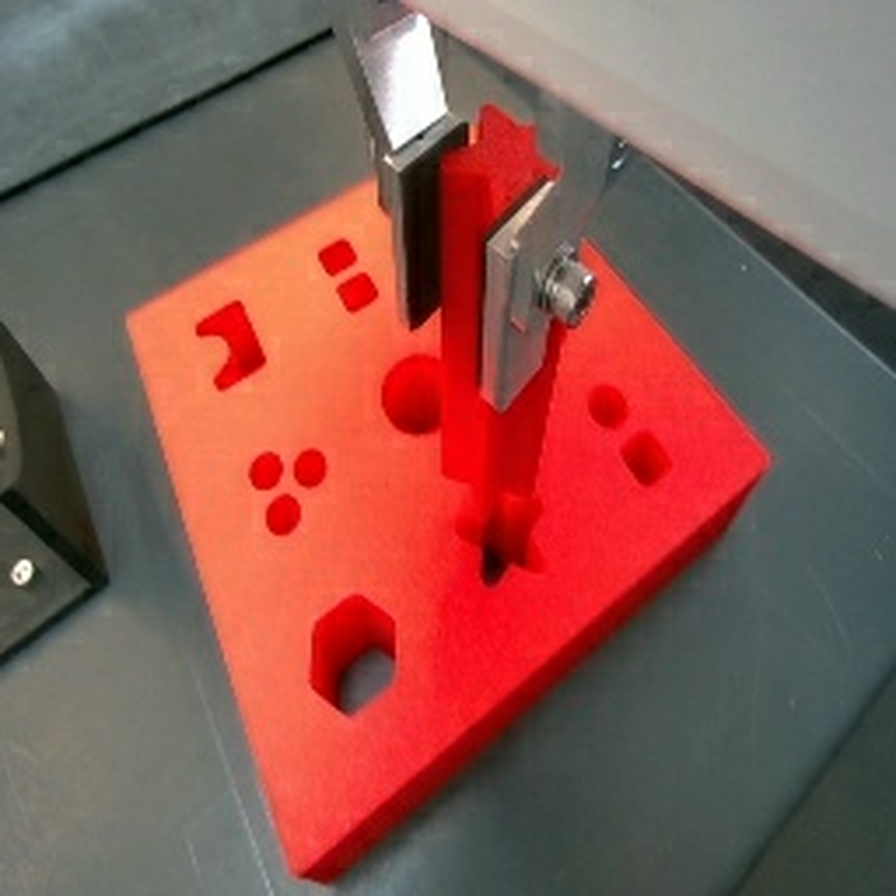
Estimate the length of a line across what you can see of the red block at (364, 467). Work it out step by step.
Actual size ≈ 23.4 cm
Opposite edges: (200, 276), (548, 682)
Size in pixels = √((548 - 200)² + (682 - 276)²) = 535 px
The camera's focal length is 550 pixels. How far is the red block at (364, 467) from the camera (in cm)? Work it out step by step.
Distance = focal length × actual size / size in pixels = 550 × 23.4 / 535 = 24.1 cm
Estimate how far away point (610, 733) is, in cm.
23.6
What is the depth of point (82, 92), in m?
0.42
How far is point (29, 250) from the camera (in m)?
0.39
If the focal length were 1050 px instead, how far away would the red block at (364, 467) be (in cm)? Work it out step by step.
Distance = focal length × actual size / size in pixels = 1050 × 23.4 / 535 = 45.9 cm
